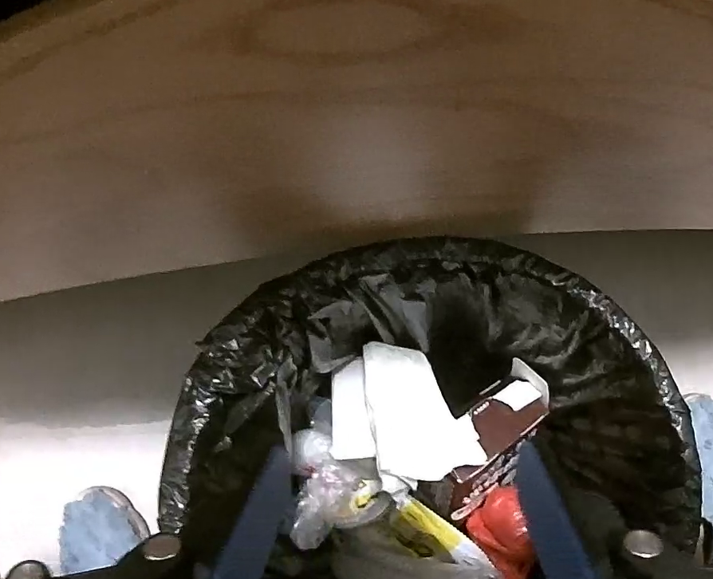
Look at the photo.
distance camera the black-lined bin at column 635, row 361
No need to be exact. Around 22 centimeters
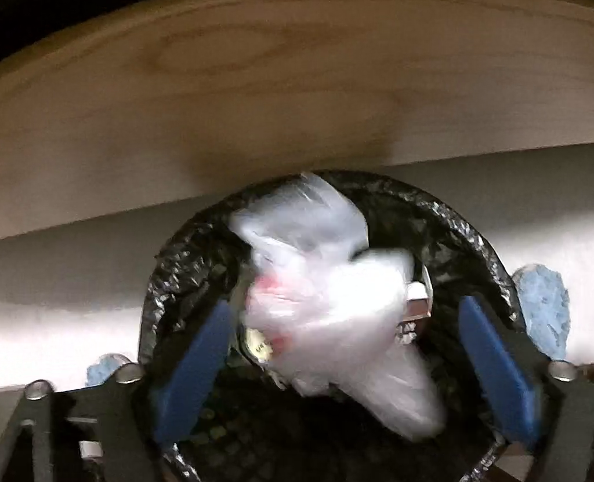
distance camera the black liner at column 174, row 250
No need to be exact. Around 24 centimeters
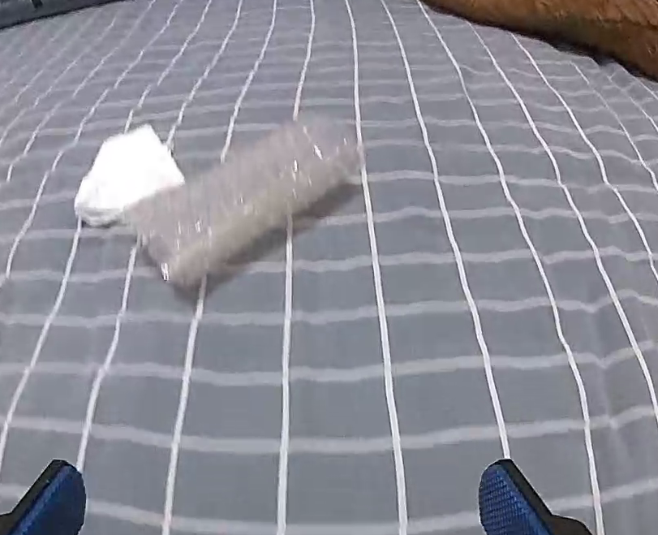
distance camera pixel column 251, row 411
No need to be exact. Around 22 centimeters
